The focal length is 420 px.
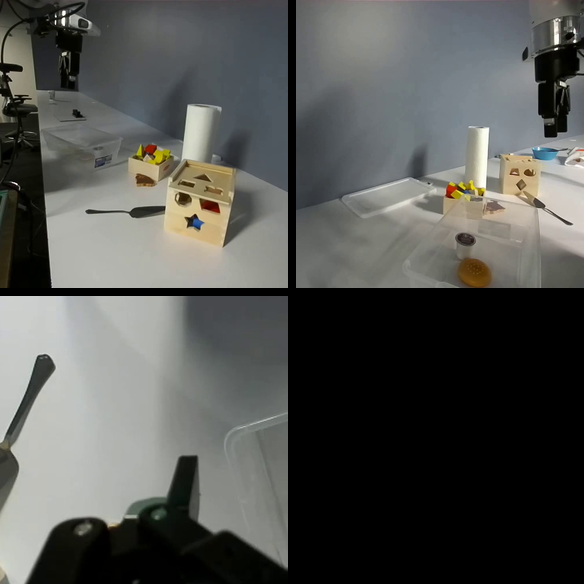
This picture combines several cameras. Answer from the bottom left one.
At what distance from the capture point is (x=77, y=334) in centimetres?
47.8

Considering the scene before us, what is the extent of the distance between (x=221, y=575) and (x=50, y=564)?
0.04m

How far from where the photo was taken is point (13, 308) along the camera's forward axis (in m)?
0.49

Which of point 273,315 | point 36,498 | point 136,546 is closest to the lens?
point 136,546

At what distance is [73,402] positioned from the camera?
497mm

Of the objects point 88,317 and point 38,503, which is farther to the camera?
point 38,503

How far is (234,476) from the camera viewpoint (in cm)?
47.7

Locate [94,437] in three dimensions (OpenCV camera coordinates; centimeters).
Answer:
(-5.4, -0.4, 50.2)

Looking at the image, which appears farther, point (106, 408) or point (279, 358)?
point (106, 408)

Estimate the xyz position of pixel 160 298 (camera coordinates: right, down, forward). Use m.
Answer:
(0.018, -0.150, 0.448)

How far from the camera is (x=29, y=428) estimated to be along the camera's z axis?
517 millimetres

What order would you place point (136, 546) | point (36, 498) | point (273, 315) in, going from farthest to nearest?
point (36, 498) > point (273, 315) > point (136, 546)

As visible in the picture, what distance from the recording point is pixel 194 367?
1.501 feet

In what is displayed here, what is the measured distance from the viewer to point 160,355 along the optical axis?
18.22 inches

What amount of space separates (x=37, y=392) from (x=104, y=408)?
0.08 meters

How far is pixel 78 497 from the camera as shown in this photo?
0.53m

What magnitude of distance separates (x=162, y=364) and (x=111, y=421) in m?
0.09

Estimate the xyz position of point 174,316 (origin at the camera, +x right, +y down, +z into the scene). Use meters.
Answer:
(0.032, -0.132, 0.450)

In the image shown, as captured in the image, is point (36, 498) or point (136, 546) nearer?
point (136, 546)

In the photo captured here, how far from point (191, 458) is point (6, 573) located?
0.48m

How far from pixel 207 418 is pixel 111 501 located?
0.497ft

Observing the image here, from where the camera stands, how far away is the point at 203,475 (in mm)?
485

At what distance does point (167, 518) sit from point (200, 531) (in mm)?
12
